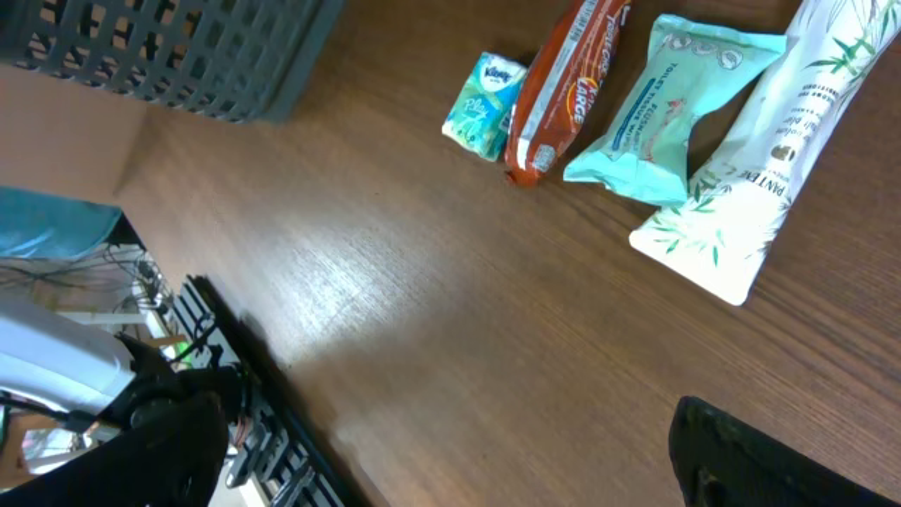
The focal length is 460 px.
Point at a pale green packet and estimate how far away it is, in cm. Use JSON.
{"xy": [708, 58], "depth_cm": 26.8}
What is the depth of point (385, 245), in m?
0.448
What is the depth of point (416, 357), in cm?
41.2
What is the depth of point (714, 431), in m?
0.080
